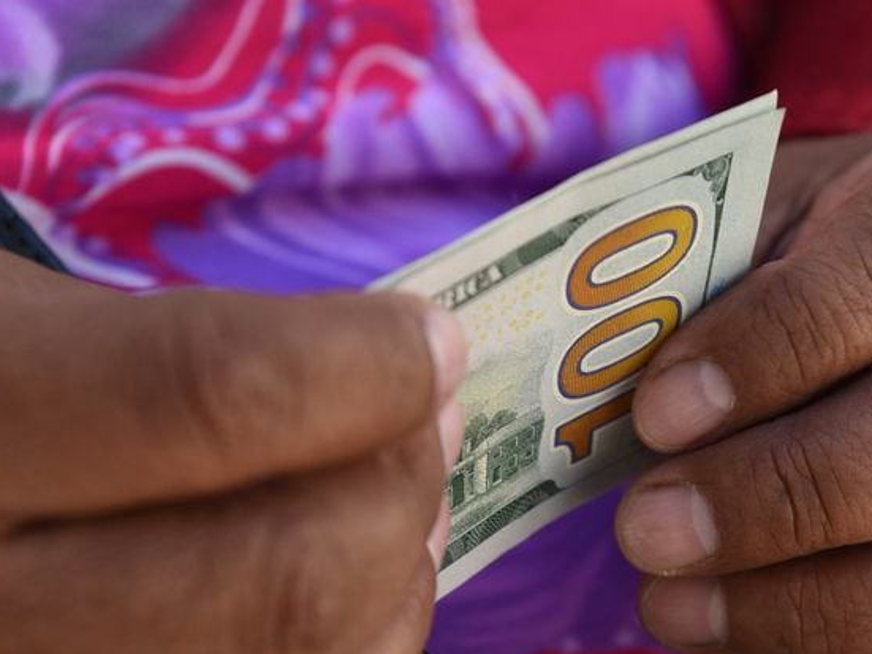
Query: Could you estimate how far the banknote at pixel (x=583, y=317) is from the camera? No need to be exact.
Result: 11 in
